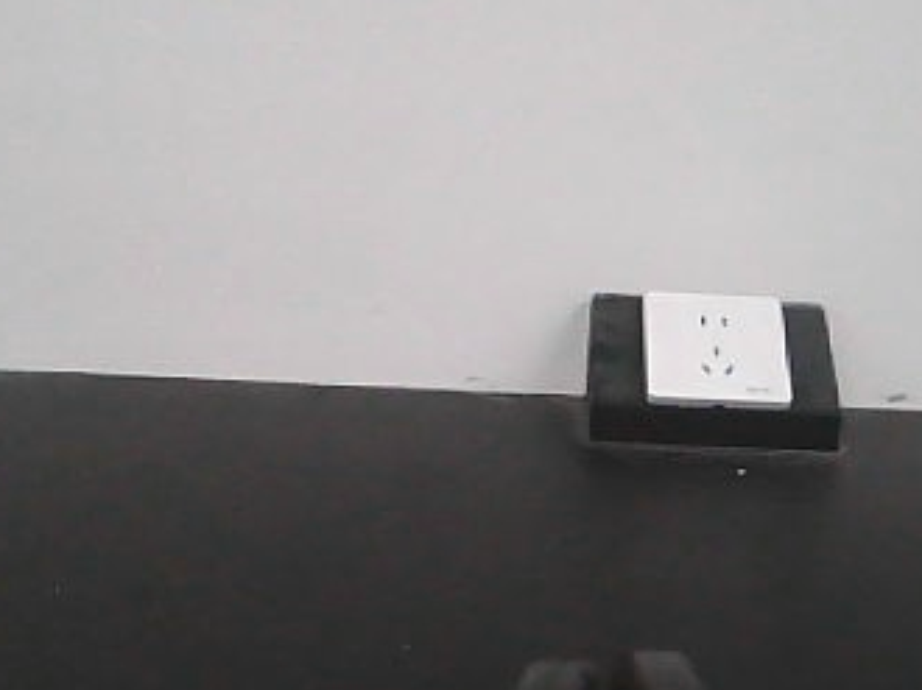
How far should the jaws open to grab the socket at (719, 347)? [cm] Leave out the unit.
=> 8.4
